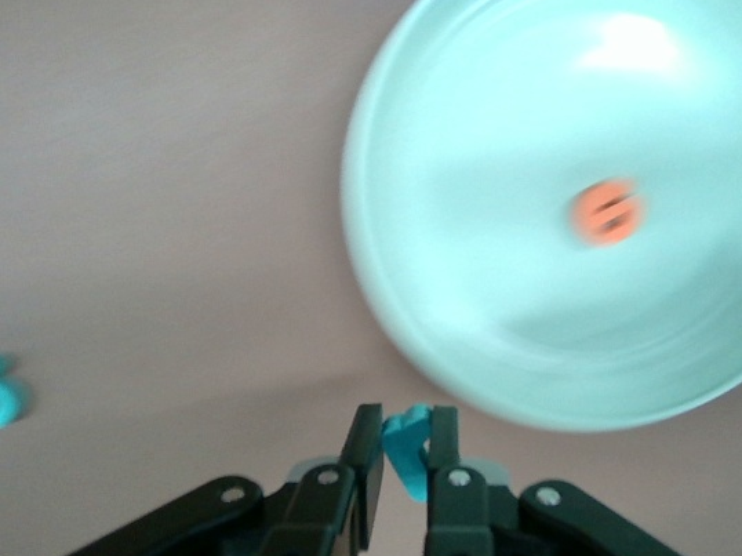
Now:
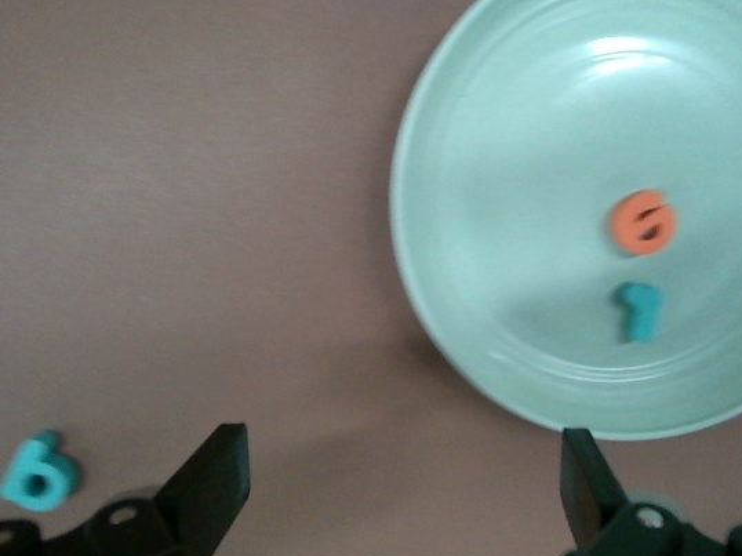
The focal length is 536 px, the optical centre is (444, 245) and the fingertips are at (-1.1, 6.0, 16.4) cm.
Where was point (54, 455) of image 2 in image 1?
[7, 377]
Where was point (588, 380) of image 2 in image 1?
[535, 369]
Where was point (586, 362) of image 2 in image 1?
[535, 351]
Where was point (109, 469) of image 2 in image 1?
[62, 397]
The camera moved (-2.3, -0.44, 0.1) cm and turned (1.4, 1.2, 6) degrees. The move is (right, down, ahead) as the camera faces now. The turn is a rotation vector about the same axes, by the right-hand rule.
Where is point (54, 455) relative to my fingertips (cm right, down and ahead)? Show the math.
Same point in image 1: (7, 377)
Lens distortion: small
With the camera's turn undone = (7, 377) rotated by (-1.4, -1.2, -6) degrees = (2, 440)
Disparity in x = 2 - 54 = -52 px
Pixels from centre = 2 - 444 = -442 px
Depth = (focal length * move right - pixels from centre * move ahead) / disparity = (536 * (-2.3) - (-442) * 0.1) / (-52) = (-1232.8 - (-44.2)) / (-52) = -1188.6 / (-52) = 22.9 cm
Right of the camera ≈ -16.9 cm
Down from the camera ≈ 9.1 cm
From the fingertips = (right, down, depth) - fingertips = (-16.9, 9.1, 22.9) - (-1.1, 6.0, 16.4) = (-15.8, 3.1, 6.5) cm
Between the fingers? no
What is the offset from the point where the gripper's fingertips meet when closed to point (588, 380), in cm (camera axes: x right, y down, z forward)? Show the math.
Same point in image 1: (535, 369)
Lens distortion: small
With the camera's turn undone = (535, 369) rotated by (-1.4, -1.2, -6) degrees = (537, 373)
Disparity in x = 537 - 588 = -51 px
Pixels from centre = 537 - 444 = 93 px
Depth = (focal length * move right - pixels from centre * move ahead) / disparity = (536 * (-2.3) - 93 * 0.1) / (-51) = (-1232.8 - 9.3) / (-51) = -1242.1 / (-51) = 24.4 cm
Right of the camera = (x - centre x) * depth / focal length = (588 - 444) * 24.4 / 536 = 6.6 cm
Down from the camera = (y - centre y) * depth / focal length = (380 - 245) * 24.4 / 536 = 6.1 cm
From the fingertips = (right, down, depth) - fingertips = (6.6, 6.1, 24.4) - (-1.1, 6.0, 16.4) = (7.7, 0.1, 8.0) cm
Between the fingers? no
